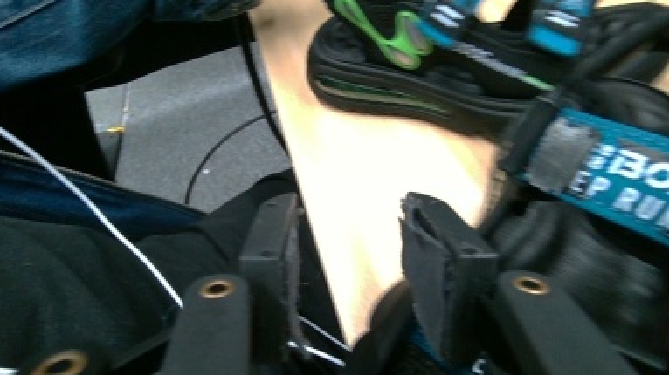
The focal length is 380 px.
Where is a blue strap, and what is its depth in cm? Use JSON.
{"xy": [565, 9], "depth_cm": 16.6}
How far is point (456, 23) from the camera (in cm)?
16.8
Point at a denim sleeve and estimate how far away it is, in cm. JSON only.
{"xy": [28, 32], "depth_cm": 24.4}
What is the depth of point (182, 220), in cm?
36.4
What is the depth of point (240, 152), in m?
1.20
